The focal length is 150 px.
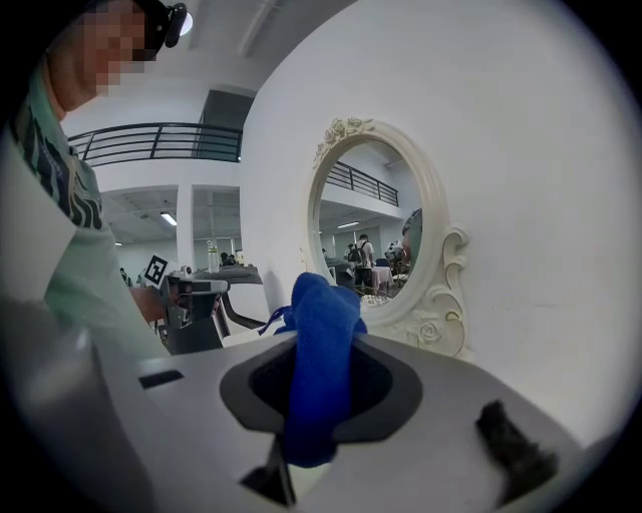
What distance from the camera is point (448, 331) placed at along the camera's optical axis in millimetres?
265

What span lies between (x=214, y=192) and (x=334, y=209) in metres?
2.825

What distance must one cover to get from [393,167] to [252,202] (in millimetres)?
1551

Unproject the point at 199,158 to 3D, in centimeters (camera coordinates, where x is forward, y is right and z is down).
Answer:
(192.1, -214.0, -169.9)

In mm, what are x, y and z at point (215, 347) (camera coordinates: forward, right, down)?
(686, -616, 522)

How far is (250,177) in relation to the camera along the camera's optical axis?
1.597 meters

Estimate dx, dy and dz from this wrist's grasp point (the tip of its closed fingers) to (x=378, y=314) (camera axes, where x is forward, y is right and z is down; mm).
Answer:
(310, 172, 117)

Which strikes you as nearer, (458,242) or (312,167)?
(458,242)

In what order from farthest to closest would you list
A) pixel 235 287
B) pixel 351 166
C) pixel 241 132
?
pixel 241 132
pixel 235 287
pixel 351 166

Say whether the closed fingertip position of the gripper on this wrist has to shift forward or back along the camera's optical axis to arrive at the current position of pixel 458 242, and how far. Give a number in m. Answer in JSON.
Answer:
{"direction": "forward", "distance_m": 0.139}

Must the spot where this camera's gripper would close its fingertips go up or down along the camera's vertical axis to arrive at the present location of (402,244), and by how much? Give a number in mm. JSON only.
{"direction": "up", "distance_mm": 85}

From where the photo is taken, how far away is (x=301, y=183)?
0.707m

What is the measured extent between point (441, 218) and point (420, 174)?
4.43 inches

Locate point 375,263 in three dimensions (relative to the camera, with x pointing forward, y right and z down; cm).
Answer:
(46.3, 16.8, 2.1)

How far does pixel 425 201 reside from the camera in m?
0.288

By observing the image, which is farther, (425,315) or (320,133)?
(320,133)

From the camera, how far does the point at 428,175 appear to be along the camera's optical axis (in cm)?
27.3

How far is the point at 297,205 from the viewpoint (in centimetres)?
75.9

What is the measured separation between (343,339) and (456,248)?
0.317 metres

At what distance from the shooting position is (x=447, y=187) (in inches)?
9.79

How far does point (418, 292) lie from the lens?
1.051ft

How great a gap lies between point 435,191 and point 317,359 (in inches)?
14.56

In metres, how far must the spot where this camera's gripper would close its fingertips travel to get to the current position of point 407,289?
0.330

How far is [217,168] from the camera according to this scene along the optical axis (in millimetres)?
2041

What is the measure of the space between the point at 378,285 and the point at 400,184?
306 millimetres

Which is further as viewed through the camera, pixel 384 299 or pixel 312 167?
pixel 312 167

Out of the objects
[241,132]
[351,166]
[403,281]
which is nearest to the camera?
[403,281]
